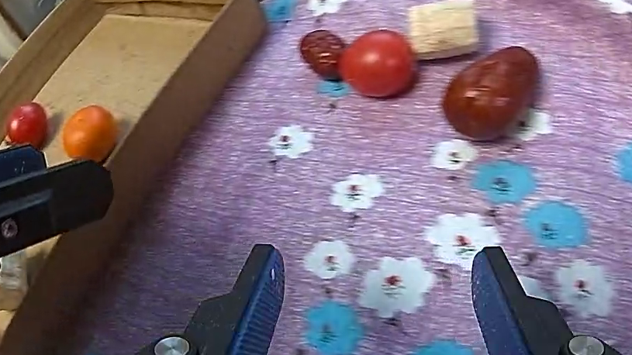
Query: Drawing a vertical divider line midway between the orange at 88,136 and the cherry tomato at 381,67, which side of it is the cherry tomato at 381,67 on, left or right?
Result: Right
Query: If the robot turns its camera a little to the right, does the orange at 88,136 move toward the middle of the view?
Result: No
Query: Reading the image from its top edge downward, does the orange at 88,136 come after the cherry tomato at 381,67?
Result: Yes
